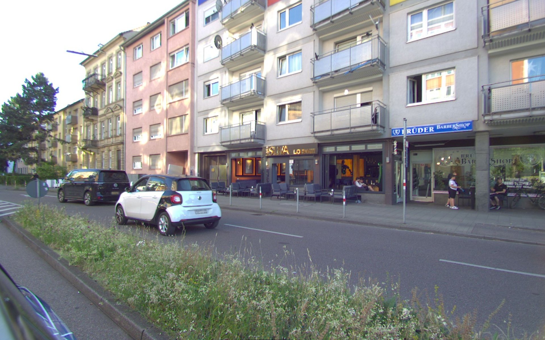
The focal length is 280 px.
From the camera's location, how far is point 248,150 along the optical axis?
19248 millimetres

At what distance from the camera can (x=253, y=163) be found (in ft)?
73.2

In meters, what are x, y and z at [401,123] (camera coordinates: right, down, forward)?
(5.99, -1.99, 12.76)

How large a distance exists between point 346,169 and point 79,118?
39.8 m

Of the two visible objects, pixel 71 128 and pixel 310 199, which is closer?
pixel 310 199

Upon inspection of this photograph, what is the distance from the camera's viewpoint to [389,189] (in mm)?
13245

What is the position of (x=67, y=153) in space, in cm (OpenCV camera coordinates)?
(-3185, -238, 4506)

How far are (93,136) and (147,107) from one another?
598 inches

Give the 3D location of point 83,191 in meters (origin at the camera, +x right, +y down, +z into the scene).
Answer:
(-9.34, 1.12, 14.34)

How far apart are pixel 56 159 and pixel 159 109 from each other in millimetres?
34535

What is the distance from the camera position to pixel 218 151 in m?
21.1

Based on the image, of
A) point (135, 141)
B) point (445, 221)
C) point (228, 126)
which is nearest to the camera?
point (445, 221)

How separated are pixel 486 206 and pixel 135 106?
3090 cm

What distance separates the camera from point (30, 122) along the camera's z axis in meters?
38.6

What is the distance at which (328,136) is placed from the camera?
48.1 ft

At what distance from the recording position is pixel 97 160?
37087 mm

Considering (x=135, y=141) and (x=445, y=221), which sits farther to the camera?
(x=135, y=141)

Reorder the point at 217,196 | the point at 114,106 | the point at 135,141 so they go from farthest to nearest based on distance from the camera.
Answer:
the point at 114,106, the point at 135,141, the point at 217,196

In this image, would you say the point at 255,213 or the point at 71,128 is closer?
the point at 255,213

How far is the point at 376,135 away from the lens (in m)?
13.5

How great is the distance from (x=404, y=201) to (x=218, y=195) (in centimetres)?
1158

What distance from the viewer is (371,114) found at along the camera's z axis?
1257 centimetres

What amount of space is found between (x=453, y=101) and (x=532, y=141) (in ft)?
13.4
